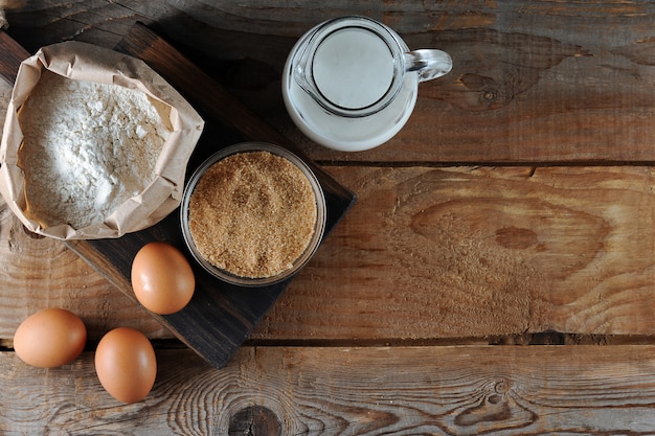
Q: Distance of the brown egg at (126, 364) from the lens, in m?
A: 0.750 meters
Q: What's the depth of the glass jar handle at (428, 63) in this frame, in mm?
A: 701 millimeters
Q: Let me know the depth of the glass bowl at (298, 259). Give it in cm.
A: 76.3 centimeters
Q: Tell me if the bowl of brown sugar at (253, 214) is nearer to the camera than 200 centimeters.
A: Yes
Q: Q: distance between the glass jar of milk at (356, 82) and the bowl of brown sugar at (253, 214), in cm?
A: 12.5 centimeters
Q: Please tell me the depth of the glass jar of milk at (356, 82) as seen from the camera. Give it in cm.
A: 71.3 centimeters
